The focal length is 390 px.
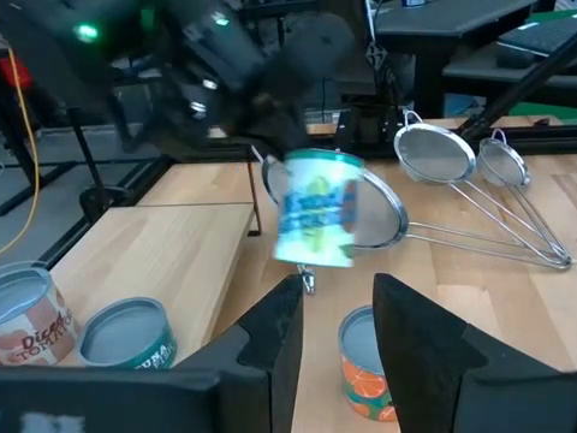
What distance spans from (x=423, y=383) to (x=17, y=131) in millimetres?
2959

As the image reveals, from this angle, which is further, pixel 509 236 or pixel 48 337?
pixel 509 236

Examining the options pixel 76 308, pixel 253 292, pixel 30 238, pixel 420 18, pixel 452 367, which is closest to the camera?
pixel 452 367

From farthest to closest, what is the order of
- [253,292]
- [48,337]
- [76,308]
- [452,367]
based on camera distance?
[253,292], [76,308], [48,337], [452,367]

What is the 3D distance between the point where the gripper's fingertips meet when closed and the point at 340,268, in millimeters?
329

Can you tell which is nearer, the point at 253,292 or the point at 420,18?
the point at 253,292

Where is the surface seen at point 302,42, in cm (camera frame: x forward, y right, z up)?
(23.9, 0.9, 10.6)

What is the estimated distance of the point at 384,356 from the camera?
93mm

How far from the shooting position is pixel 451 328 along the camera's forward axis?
71mm

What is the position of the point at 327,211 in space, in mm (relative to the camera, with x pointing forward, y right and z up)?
(278, 28, 4)

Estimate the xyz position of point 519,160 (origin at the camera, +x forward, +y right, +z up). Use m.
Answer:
(0.544, 0.331, 0.080)

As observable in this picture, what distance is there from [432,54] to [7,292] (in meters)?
0.903

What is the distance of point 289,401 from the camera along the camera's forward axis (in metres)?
0.077

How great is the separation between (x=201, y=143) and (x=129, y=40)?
2.92 inches

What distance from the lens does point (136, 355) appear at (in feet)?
0.867

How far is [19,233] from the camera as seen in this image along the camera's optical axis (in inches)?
85.91

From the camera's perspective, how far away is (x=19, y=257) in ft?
6.518

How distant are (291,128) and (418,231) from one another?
0.824ft

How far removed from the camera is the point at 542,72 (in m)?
0.543

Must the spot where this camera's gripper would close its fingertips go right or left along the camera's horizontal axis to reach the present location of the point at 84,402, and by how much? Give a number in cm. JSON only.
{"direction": "left", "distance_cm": 3.3}

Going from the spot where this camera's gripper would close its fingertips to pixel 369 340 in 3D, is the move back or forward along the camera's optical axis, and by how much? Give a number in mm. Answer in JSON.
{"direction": "forward", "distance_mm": 180}

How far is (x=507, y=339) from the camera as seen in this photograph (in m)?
0.330

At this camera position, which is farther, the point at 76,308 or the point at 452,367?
the point at 76,308

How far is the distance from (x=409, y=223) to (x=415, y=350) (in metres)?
0.430

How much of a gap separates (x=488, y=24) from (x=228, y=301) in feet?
3.027

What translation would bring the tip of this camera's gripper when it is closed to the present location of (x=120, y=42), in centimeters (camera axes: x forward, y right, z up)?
(11.9, -11.1, 12.1)

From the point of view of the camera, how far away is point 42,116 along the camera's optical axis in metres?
3.486
